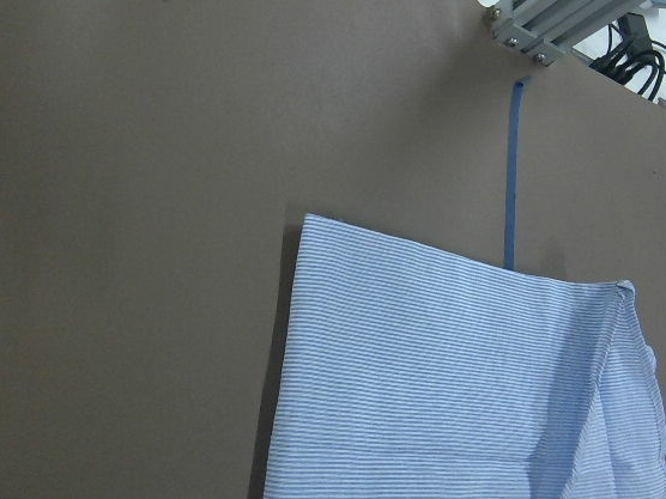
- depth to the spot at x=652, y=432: 43.9 cm.
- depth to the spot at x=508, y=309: 40.6 cm.
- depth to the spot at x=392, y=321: 35.8 cm.
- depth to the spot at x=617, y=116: 52.3 cm.
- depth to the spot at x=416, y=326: 36.5 cm.
